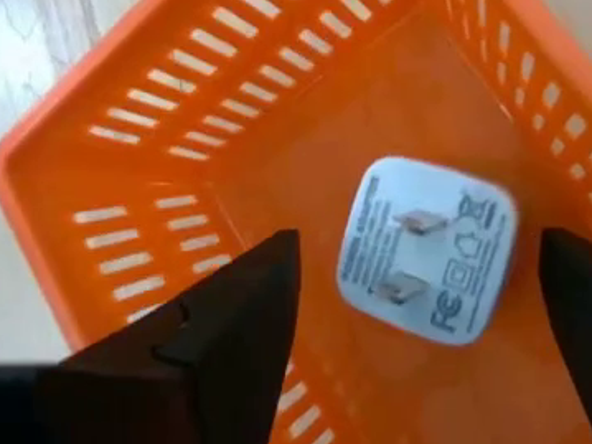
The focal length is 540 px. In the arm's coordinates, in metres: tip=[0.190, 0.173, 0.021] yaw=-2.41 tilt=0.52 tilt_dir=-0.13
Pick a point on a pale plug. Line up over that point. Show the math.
Pale plug: at (424, 248)
Going straight down, the gripper lands at: (426, 252)
Error right in the image ≈ 0.000 m
Error up in the image ≈ 0.001 m
Image right, in the arm's axes = (cos(yaw), sin(yaw)) = (cos(-2.41), sin(-2.41)) = (-0.744, -0.668)
Image up, in the arm's axes = (-sin(yaw), cos(yaw)) = (0.668, -0.744)
Move = error right × image right + error up × image up = 0.000 × (-0.744, -0.668) + 0.001 × (0.668, -0.744) = (0.001, -0.001) m
New position = tip + move = (0.190, 0.173) + (0.001, -0.001) = (0.191, 0.172) m
Length of the move = √(0.001² + (-0.001)²) = 0.001 m
Lined up to begin with (within 0.02 m)? 0.001 < 0.02, so yes
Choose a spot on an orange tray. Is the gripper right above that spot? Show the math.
Orange tray: at (164, 116)
Going straight down, the gripper lands at: (426, 252)
Error right in the image ≈ -0.068 m
Error up in the image ≈ 0.030 m
Image right, in the arm's axes = (cos(yaw), sin(yaw)) = (cos(-2.41), sin(-2.41)) = (-0.744, -0.668)
Image up, in the arm's axes = (-sin(yaw), cos(yaw)) = (0.668, -0.744)
Move = error right × image right + error up × image up = -0.068 × (-0.744, -0.668) + 0.030 × (0.668, -0.744) = (0.071, 0.023) m
New position = tip + move = (0.190, 0.173) + (0.071, 0.023) = (0.261, 0.196) m
Length of the move = √(0.071² + 0.023²) = 0.075 m
Lined up (within 0.02 m)? 0.075 ≥ 0.02, so no
